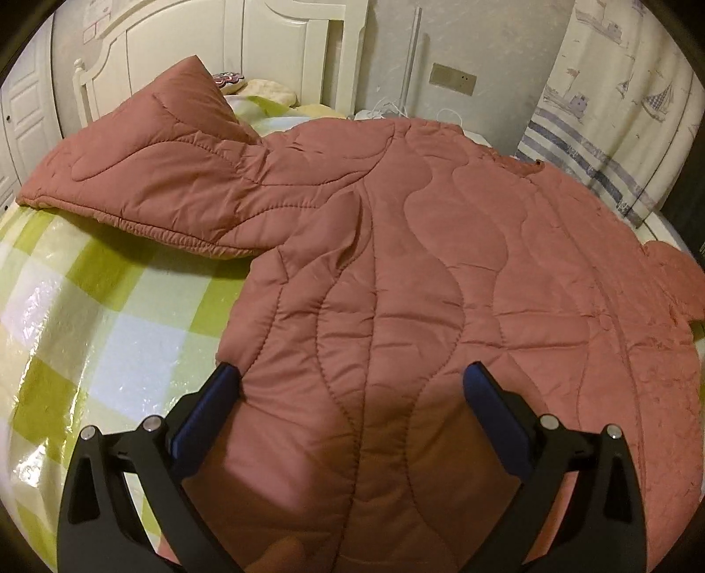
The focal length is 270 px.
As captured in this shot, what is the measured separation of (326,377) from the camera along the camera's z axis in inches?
4.15

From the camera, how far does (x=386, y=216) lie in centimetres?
17.3

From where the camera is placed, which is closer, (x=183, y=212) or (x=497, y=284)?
(x=183, y=212)

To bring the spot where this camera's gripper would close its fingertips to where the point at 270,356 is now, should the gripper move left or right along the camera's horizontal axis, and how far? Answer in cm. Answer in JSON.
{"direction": "left", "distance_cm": 3.3}

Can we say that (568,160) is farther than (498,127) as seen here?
No

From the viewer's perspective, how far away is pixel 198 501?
7.1 cm

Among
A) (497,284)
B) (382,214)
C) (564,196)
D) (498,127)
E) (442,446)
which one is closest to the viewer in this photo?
(442,446)

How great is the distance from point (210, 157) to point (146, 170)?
42mm

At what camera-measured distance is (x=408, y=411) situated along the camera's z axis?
103 mm

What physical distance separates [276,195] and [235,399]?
0.12m

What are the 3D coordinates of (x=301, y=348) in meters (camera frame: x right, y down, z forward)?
(-0.021, 0.024, 0.109)

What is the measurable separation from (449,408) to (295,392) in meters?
0.07

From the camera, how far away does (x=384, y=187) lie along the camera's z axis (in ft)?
0.64

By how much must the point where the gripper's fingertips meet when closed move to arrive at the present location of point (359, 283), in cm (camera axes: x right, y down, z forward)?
(0.4, -3.9, 0.4)

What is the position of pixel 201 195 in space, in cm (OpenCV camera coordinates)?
(-8.4, -5.4, 13.1)

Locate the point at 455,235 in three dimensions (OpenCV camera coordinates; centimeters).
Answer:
(7.1, -3.8, 17.4)

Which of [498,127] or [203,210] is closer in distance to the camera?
[203,210]

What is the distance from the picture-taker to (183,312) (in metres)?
0.14

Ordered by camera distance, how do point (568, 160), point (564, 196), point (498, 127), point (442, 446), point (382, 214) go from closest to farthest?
point (442, 446), point (382, 214), point (564, 196), point (568, 160), point (498, 127)

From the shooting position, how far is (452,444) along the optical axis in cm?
9.6

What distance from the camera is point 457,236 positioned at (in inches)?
6.85

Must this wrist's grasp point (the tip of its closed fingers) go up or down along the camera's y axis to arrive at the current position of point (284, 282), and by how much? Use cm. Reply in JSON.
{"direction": "up", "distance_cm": 3.9}

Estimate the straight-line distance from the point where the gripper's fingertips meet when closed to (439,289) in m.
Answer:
0.06

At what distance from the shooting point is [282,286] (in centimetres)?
12.5

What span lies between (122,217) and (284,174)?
10.8 centimetres

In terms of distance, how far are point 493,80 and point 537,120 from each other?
0.896 feet

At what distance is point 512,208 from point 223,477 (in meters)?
0.28
